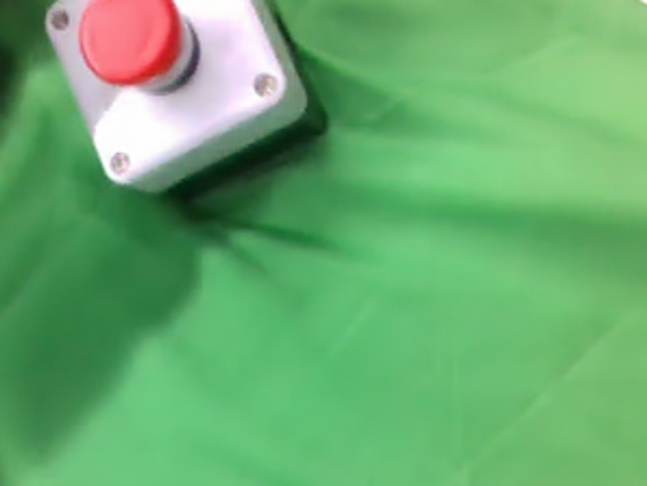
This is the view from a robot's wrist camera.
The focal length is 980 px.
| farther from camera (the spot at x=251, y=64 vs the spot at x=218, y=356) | The spot at x=218, y=356. |
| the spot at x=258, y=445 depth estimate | 39 centimetres. |
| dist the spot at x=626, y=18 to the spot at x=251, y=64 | 14 centimetres. |
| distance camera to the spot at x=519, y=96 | 37 centimetres. |
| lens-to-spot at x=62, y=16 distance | 35 centimetres. |
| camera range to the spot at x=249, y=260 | 39 centimetres. |
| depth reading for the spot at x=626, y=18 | 37 centimetres. |
